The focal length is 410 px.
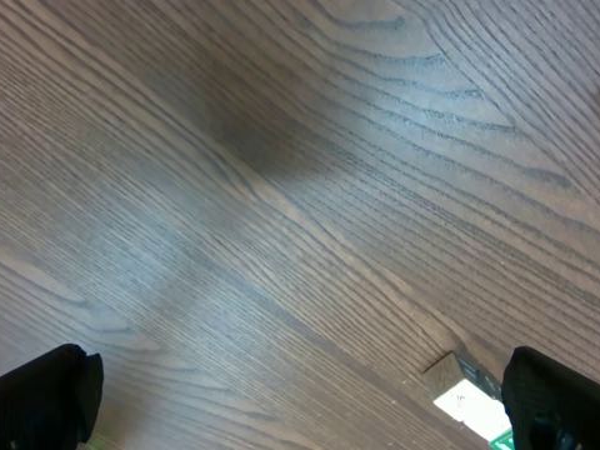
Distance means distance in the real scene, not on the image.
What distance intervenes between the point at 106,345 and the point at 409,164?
266 mm

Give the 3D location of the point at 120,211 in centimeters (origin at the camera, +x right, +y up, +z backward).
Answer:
(-12.2, 0.9, -27.1)

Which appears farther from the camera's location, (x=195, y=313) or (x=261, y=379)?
(x=261, y=379)

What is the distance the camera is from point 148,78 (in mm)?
238

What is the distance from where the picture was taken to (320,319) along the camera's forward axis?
302 mm

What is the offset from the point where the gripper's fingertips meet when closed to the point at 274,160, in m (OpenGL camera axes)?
(-0.012, 0.074, -0.161)

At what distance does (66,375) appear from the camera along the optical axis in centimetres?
8.4

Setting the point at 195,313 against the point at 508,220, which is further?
the point at 195,313

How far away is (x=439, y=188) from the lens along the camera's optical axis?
0.262 m

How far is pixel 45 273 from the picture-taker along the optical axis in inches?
11.44

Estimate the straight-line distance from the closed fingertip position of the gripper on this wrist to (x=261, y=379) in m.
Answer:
0.250

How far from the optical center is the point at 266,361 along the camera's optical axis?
1.045 feet

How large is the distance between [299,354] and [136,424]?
16.4 cm

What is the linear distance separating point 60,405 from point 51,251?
241 mm

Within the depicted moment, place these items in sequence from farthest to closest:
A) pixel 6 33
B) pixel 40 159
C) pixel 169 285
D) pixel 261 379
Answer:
pixel 261 379 → pixel 169 285 → pixel 40 159 → pixel 6 33

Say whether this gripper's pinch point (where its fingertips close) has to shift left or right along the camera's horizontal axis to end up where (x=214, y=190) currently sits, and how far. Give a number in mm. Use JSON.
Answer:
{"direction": "left", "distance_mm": 52}

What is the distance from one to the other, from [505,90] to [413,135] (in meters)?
0.057

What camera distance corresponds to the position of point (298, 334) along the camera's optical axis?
308mm

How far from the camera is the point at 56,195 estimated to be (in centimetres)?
26.8

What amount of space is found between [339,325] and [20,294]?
0.242 metres

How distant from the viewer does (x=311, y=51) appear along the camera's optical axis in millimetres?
232

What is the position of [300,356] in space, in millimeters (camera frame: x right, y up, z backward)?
(0, -103, -316)

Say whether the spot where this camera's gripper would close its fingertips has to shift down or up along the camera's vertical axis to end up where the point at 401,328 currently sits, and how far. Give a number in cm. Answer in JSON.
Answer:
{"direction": "down", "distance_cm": 4.3}

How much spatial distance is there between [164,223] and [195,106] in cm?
8.2

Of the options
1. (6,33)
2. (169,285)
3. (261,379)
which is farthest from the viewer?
(261,379)

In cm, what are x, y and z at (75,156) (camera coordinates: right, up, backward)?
(-14.5, 4.4, -25.7)

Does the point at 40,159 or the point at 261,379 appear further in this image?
the point at 261,379
